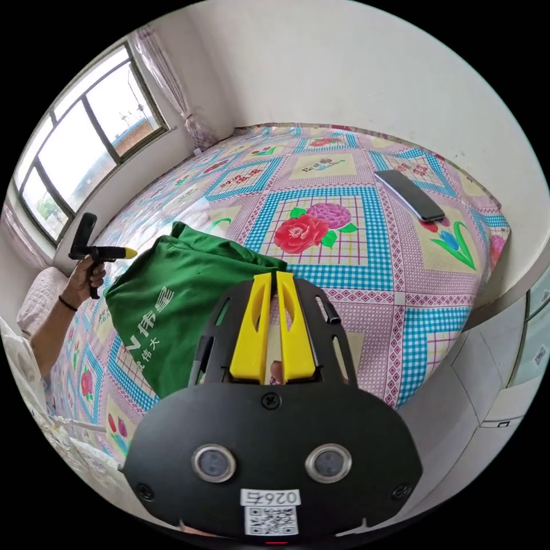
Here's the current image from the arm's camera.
Identify whichever of the patterned bedspread @ (x=401, y=309) and the dark phone @ (x=409, y=195) lies farther from the camera. the dark phone
How far is the green t-shirt @ (x=172, y=309) from where the picture was taken? 0.300 meters
the depth at the point at (x=196, y=156)? 1.528 meters
What's the range from the camera to the point at (x=154, y=318)? 0.298 meters
Tell which is farther away: the point at (x=180, y=180) or the point at (x=221, y=143). the point at (x=221, y=143)
From this vantage point, how far off is the point at (x=200, y=208)? 0.565 meters
